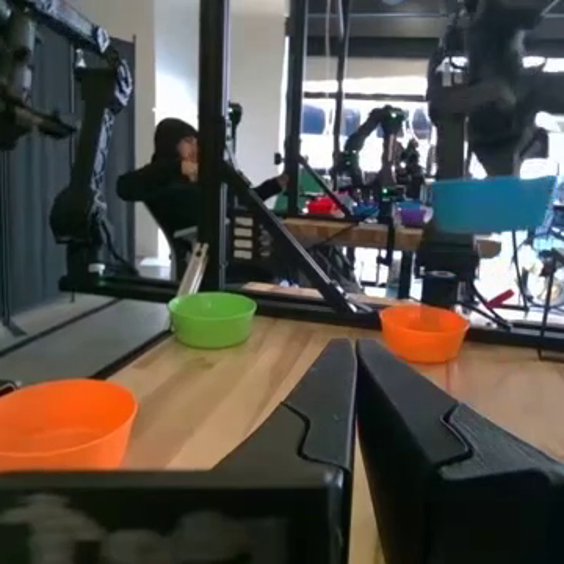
Input: From the camera's view, to reach the blue mini bowl at (498, 204), which way must the orange mini bowl at (57, 425) travel horizontally? Format: JSON
Output: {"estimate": "right"}
Input: Which way, up or down in the image, would the orange mini bowl at (57, 425) have to slide to end up at the blue mini bowl at (498, 204)? Format: JSON
Output: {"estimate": "up"}
